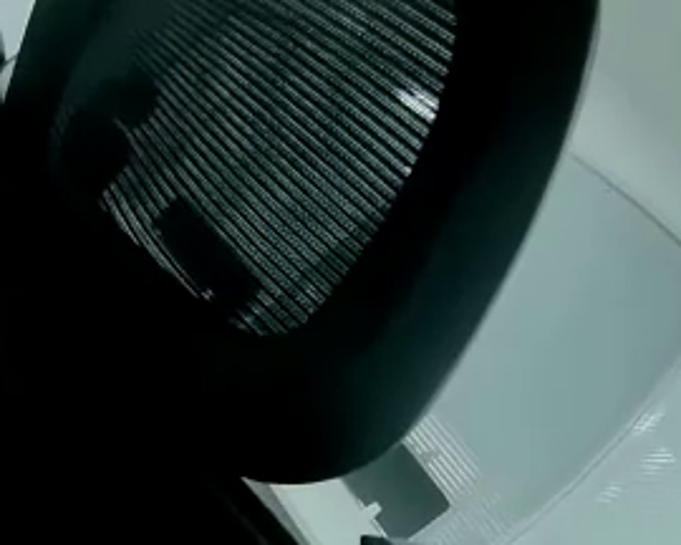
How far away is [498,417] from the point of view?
1.284m

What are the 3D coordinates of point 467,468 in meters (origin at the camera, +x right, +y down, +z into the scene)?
(0.466, 0.642, 1.220)

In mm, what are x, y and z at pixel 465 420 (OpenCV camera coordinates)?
(456, 496, 1295)

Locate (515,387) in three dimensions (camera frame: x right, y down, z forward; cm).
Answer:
(63.5, 38.0, 132.1)

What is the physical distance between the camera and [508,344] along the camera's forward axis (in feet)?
4.562

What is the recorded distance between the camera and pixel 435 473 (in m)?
1.226

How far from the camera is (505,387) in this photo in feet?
4.349

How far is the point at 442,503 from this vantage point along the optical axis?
1160 mm

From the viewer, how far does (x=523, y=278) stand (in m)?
1.491

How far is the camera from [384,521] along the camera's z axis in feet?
3.779

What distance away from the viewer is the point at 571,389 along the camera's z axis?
4.220ft

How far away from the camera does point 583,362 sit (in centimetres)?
132.1
